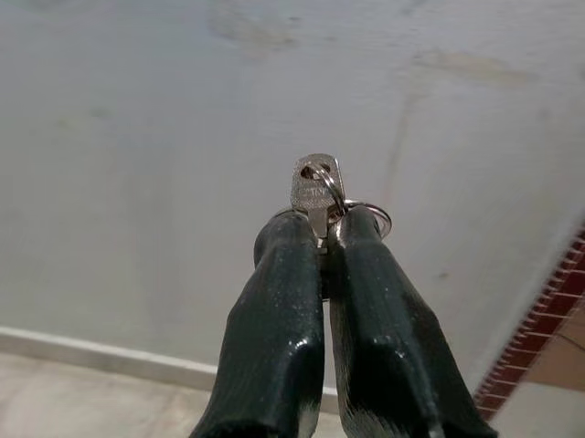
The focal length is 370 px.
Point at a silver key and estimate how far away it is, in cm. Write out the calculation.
Position in the image: (317, 193)
Opposite edges: (290, 198), (344, 194)
Span in the image = √((344 - 290)² + (198 - 194)²) = 54 px
Actual span ≈ 1.4 cm
Distance from the camera = focal length × actual span / span in the image = 370 × 1.4 / 54 = 9.6 cm
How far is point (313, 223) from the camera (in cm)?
9.2
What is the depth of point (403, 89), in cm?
51.5
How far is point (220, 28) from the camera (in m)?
0.513
